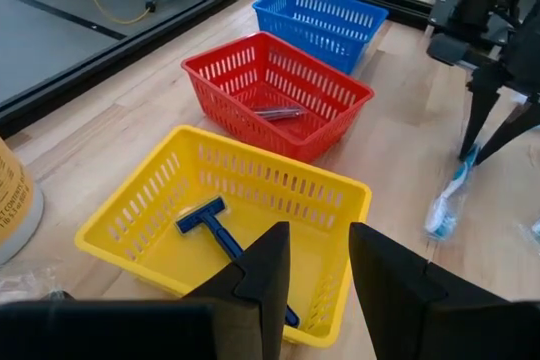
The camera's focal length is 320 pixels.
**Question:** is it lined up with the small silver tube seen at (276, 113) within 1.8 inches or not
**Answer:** yep

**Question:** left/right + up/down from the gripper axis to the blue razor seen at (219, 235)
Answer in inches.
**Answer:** 2.5 to the left, 2.4 down

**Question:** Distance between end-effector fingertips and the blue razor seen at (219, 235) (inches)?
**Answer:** 5.5

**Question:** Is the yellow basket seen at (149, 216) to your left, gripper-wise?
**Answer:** yep

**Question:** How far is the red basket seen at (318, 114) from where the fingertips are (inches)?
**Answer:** 10.4

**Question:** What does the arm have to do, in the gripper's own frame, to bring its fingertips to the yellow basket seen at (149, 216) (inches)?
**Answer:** 4.4 to the left, 1.8 down, 4.4 forward

